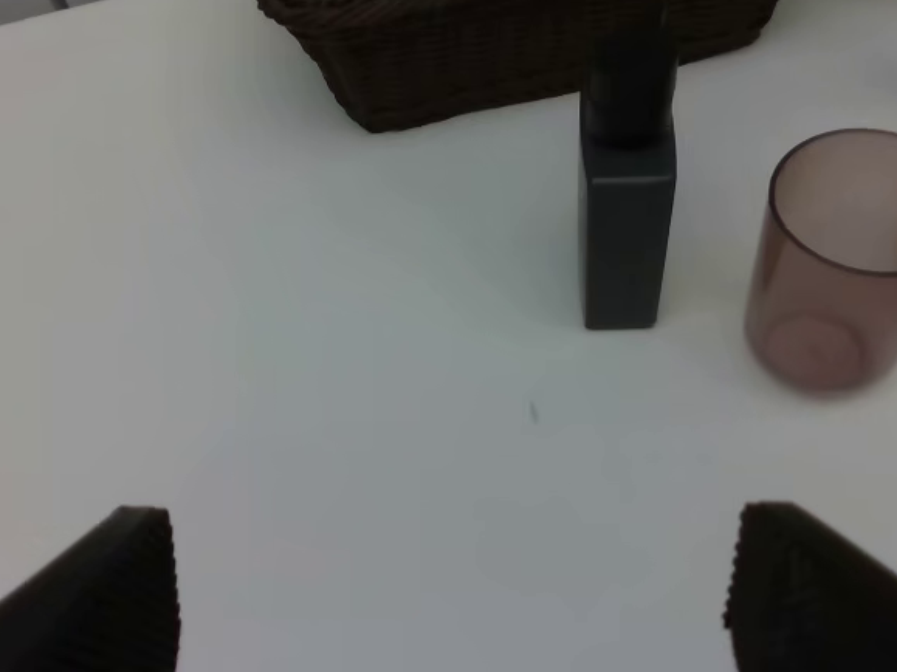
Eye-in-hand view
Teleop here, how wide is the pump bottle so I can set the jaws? Approx. 3.4 cm.
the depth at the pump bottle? Approx. 36.2 cm.
